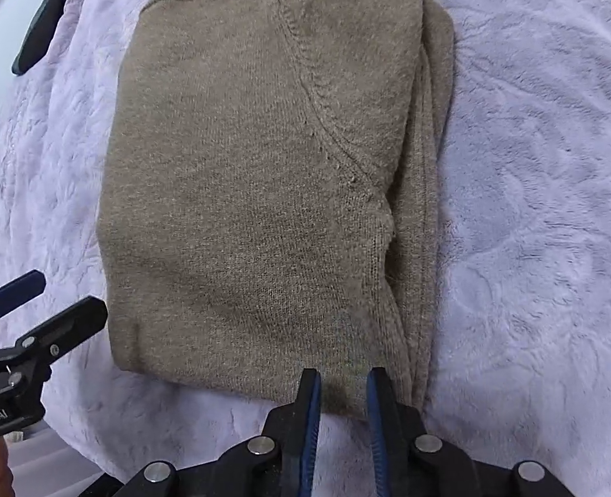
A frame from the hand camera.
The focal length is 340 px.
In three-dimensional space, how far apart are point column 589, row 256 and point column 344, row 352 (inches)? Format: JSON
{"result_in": 3.8}
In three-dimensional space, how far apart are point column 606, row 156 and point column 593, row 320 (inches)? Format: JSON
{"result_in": 2.6}
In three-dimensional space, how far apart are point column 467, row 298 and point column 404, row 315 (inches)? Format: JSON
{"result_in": 1.0}
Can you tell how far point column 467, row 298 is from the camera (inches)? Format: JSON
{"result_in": 4.3}
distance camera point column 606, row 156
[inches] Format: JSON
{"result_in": 3.6}
